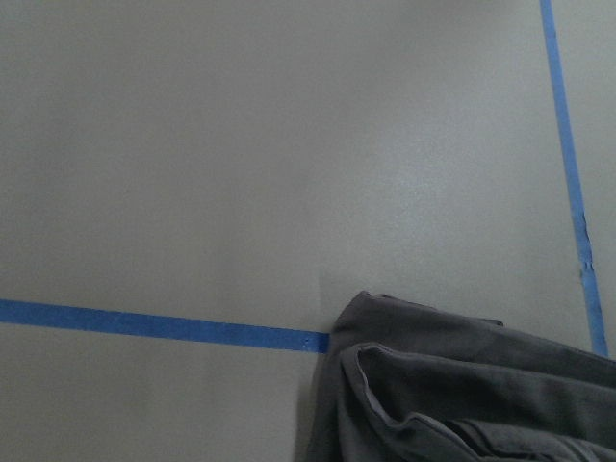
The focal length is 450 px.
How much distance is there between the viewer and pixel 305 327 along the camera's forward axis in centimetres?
22.1

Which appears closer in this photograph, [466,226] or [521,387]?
[521,387]

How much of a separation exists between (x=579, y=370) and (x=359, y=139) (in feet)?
0.57

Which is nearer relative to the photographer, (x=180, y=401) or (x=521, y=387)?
(x=180, y=401)

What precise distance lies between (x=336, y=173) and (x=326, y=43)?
0.09 m

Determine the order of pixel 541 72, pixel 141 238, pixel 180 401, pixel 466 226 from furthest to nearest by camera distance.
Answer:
pixel 541 72 > pixel 466 226 > pixel 141 238 > pixel 180 401

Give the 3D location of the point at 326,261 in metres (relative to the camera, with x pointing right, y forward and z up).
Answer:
(0.010, 0.235, -0.015)

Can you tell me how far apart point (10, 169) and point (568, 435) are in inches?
12.09

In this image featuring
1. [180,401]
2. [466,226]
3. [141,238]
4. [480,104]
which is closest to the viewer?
[180,401]

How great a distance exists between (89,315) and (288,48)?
0.19m

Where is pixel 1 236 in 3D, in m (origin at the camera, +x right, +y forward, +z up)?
(-0.144, 0.209, -0.001)

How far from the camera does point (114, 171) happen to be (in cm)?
23.1

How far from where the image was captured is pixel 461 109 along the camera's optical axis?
291 millimetres

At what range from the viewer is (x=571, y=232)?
0.28m

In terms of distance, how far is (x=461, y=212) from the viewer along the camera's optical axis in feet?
0.86

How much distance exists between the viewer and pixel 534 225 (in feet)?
0.89

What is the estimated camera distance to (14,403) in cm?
18.8

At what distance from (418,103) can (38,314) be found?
241 mm

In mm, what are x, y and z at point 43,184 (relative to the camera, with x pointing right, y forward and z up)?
(-131, 221, 24)

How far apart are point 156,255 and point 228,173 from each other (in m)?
0.06

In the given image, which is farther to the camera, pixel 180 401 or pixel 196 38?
pixel 196 38

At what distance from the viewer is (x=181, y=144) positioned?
0.24 metres

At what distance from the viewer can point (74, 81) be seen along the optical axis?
0.24 metres
